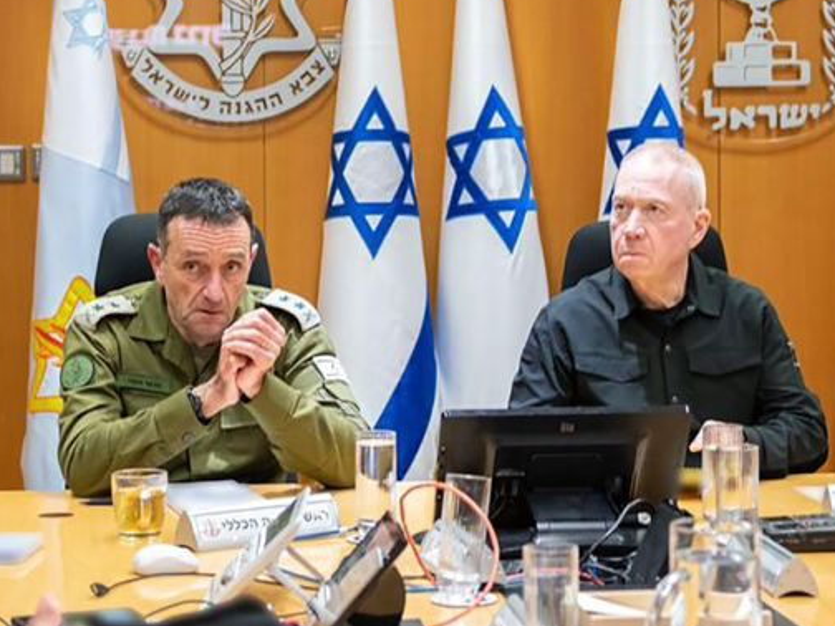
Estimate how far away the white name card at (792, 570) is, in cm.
281.1
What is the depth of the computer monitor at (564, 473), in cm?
309.2
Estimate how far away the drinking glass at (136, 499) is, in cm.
322.3
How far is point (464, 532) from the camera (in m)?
2.854
